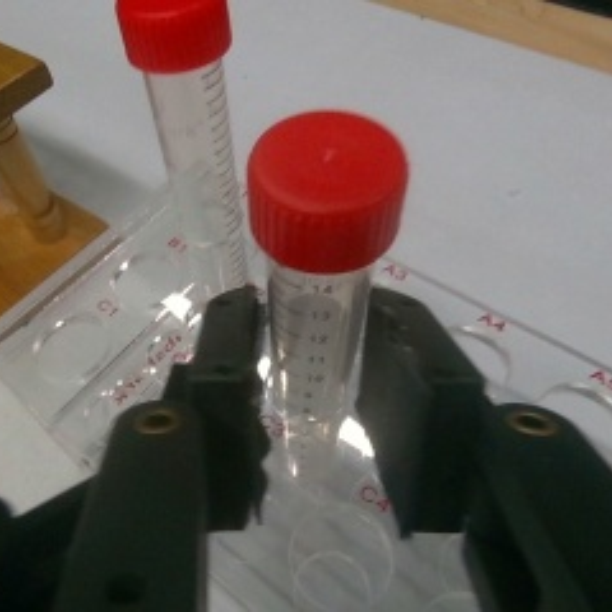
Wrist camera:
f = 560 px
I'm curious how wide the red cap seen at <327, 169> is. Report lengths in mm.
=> 15 millimeters.
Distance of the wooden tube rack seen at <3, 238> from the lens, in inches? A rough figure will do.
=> 9 inches.
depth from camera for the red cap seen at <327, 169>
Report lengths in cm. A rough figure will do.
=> 6 centimeters.
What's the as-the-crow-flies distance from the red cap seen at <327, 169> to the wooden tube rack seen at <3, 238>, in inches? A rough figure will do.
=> 8 inches.
